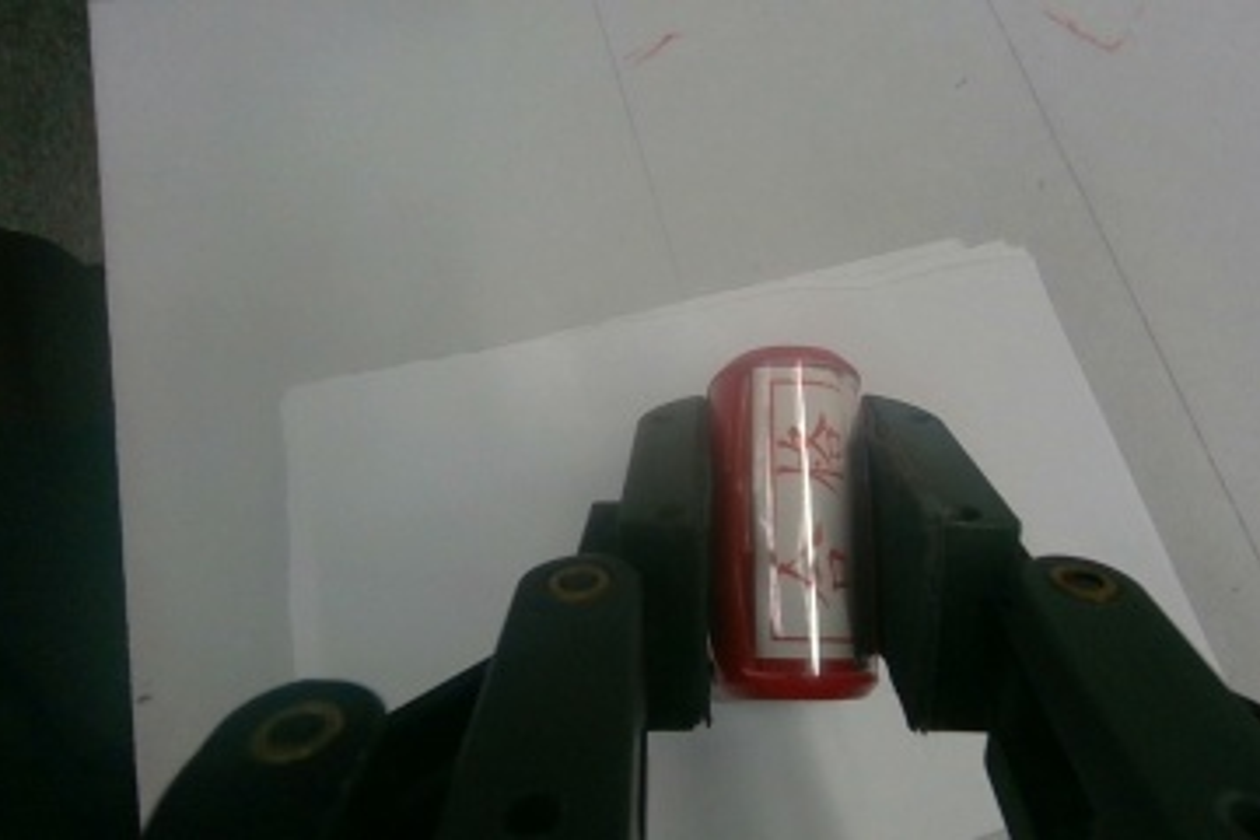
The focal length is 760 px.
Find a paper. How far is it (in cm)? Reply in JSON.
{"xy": [456, 453], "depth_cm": 13.8}
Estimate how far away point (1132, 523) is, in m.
0.143
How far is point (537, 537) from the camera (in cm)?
13.5
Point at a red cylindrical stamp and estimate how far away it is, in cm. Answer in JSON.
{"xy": [785, 390], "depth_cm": 9.5}
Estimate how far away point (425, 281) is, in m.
0.149
